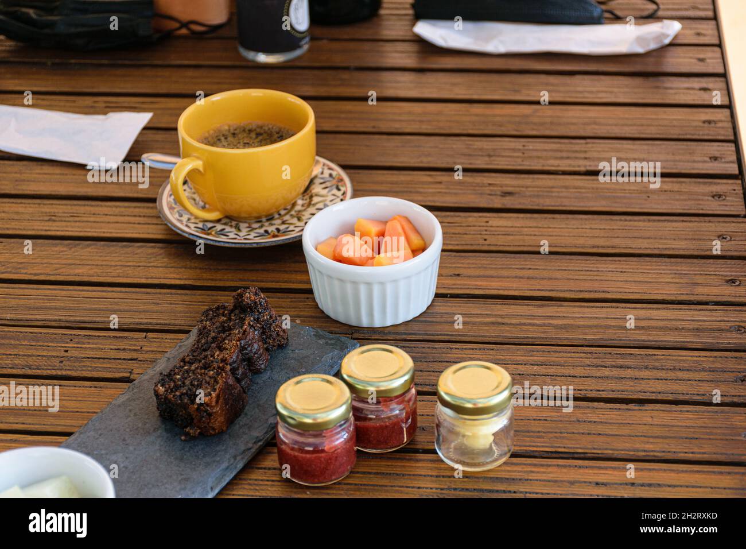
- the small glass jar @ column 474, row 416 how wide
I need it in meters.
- roughly 0.045 m
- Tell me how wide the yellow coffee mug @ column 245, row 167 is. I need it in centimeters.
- I'd estimate 9.5 cm.
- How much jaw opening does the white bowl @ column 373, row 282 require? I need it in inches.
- About 3.6 in across.
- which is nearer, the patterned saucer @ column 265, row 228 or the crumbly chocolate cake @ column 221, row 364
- Going with the crumbly chocolate cake.
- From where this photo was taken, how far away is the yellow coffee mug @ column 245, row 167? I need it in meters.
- The depth is 0.905 m.
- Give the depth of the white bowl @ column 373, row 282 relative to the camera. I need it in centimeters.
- I'd say 83.5 cm.
